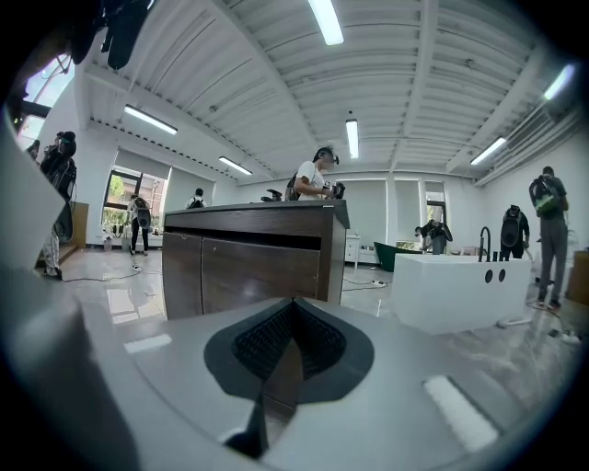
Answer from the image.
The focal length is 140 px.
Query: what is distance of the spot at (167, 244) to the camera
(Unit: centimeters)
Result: About 50.3 centimeters from the camera.
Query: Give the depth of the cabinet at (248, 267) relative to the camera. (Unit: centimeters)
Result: Roughly 29.7 centimeters from the viewpoint.
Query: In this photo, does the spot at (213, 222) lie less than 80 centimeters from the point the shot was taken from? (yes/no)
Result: Yes.
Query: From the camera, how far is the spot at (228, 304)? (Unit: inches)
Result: Looks like 12.7 inches.
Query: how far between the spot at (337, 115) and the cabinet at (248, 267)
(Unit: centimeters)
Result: It comes to 294.0 centimeters.
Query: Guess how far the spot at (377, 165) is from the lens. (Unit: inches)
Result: The spot at (377, 165) sits about 138.6 inches away.
